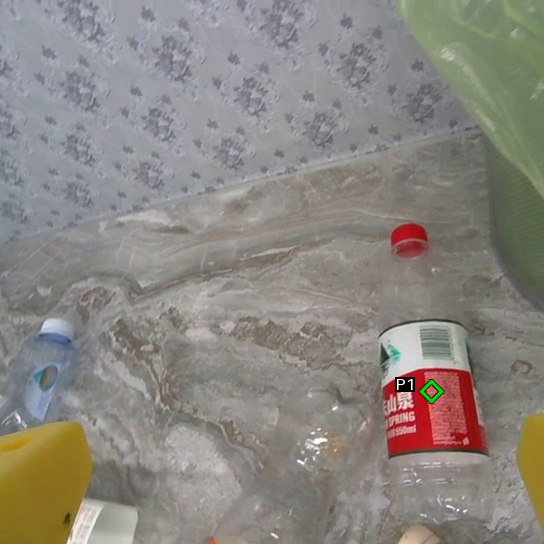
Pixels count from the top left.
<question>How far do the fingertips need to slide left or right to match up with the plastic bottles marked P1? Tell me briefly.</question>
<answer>From here, 0.087 m right.</answer>
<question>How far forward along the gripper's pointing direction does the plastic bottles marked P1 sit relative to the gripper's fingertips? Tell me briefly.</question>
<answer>0.160 m.</answer>
